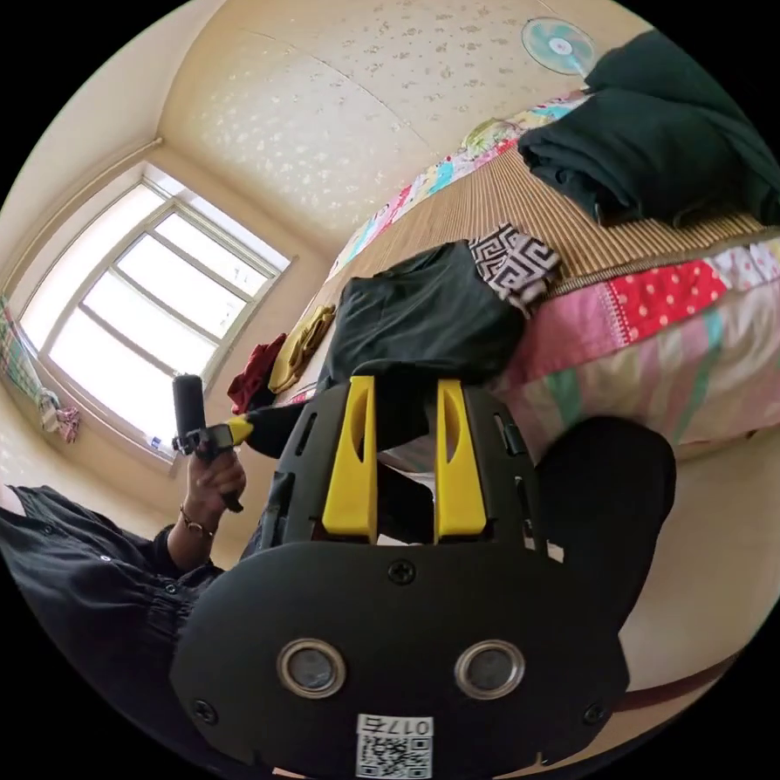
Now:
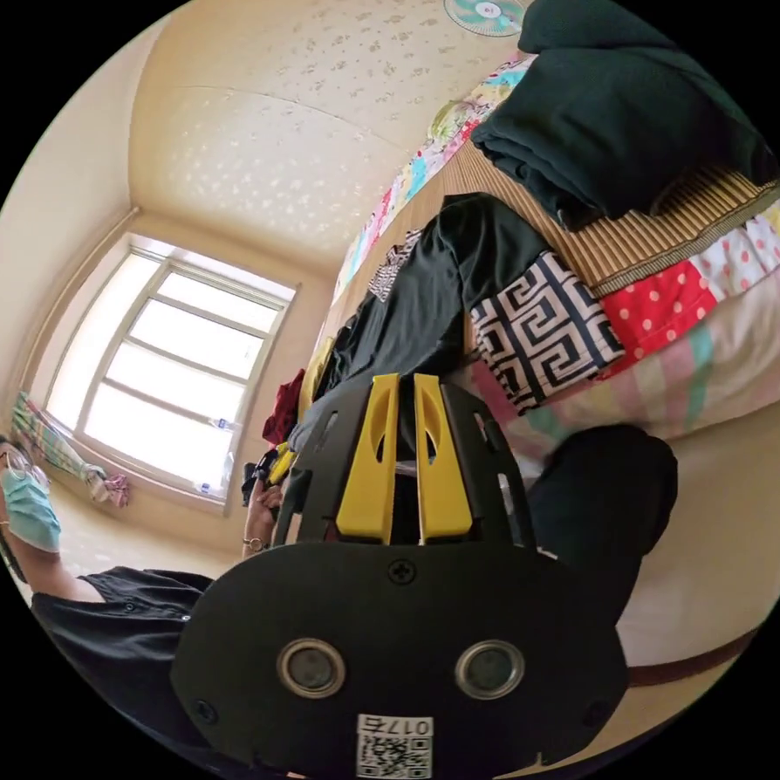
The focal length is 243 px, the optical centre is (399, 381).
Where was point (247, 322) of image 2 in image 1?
[235, 282]
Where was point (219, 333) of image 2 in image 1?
[204, 286]
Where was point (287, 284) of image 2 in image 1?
[284, 254]
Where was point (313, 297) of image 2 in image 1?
[307, 272]
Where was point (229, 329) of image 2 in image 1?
[216, 284]
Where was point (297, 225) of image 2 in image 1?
[310, 197]
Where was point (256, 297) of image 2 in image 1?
[250, 259]
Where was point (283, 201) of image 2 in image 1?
[303, 170]
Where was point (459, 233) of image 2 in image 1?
moved
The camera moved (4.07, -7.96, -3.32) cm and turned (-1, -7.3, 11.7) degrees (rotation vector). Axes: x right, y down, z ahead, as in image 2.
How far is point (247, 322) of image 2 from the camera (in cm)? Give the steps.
Match in image 1: (235, 282)
Lens distortion: too large to triangulate
Depth: about 213.3 cm
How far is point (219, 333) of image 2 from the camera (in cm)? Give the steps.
Match in image 1: (204, 286)
Lens distortion: too large to triangulate
Depth: about 194.8 cm
